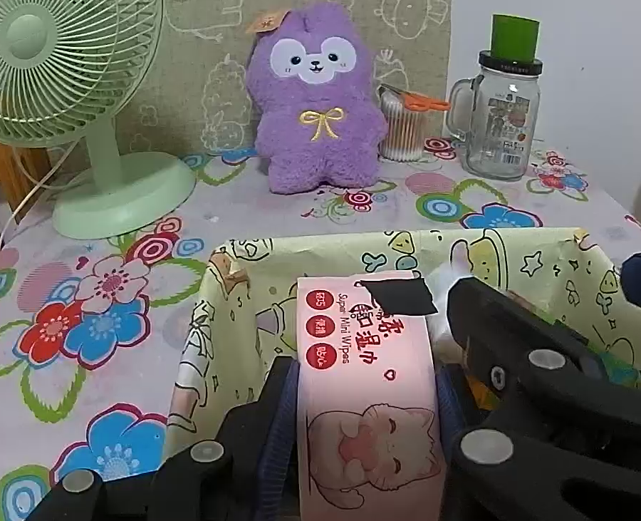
Camera-to-surface at (413, 415) range, in centimeters? Spell it out.
eleven centimetres

Let me know whether the surface at (26, 355) is farther from the camera than 60 centimetres. Reply YES or NO.
NO

Is the surface at (191, 291) nearer than 74 centimetres to the camera or not? Reply YES or NO.
YES

I'm trying to figure out if the surface at (70, 308) or the surface at (603, 101) is closer to the camera. Which?
the surface at (70, 308)

From this vantage point, how far off is the surface at (459, 395), in centimeters? Spell it out.
ten centimetres

